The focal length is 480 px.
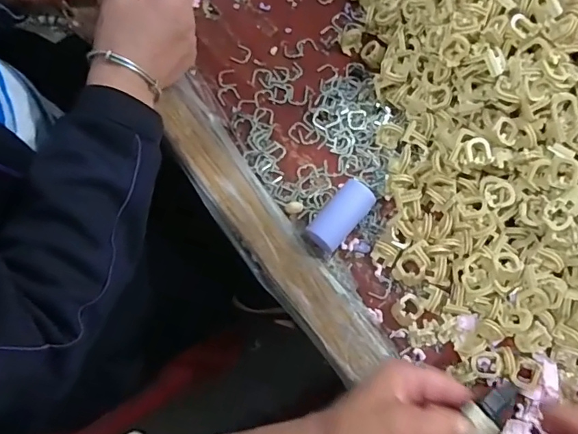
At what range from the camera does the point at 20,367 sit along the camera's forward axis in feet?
1.025

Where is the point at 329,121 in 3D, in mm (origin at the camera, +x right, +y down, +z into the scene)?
(40, -92, 459)

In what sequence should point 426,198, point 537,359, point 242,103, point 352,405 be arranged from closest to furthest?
1. point 352,405
2. point 537,359
3. point 426,198
4. point 242,103

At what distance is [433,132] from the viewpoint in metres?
0.428

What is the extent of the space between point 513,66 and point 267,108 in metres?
0.228

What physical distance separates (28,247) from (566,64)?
1.420ft

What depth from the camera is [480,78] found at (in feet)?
1.338

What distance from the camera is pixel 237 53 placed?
0.490 m

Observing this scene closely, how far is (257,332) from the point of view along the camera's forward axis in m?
1.074

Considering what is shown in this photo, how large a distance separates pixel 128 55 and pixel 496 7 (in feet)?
1.040

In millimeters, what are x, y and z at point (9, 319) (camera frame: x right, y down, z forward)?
(-168, 62, 311)

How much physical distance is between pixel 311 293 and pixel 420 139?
173mm

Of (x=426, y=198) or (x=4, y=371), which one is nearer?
(x=4, y=371)

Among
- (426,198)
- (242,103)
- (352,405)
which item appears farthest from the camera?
(242,103)

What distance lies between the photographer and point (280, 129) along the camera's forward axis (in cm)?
46.3

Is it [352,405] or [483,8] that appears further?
[483,8]

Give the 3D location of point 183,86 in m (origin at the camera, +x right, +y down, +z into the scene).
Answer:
(-0.098, -0.125, 0.468)

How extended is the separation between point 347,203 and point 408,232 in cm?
5.9

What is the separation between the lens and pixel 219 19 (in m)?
0.506

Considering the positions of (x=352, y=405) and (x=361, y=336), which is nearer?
(x=352, y=405)

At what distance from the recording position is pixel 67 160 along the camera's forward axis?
38.7 cm

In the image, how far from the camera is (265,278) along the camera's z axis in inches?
16.26

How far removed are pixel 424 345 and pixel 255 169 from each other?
0.218 metres
